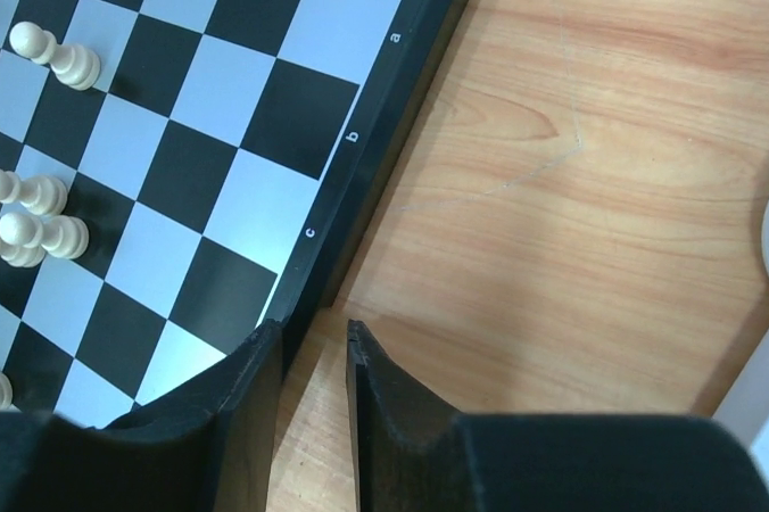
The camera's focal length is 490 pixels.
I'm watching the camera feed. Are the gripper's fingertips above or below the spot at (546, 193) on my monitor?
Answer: Below.
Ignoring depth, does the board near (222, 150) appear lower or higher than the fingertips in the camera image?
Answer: Higher.
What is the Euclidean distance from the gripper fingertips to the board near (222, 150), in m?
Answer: Roughly 0.069m.
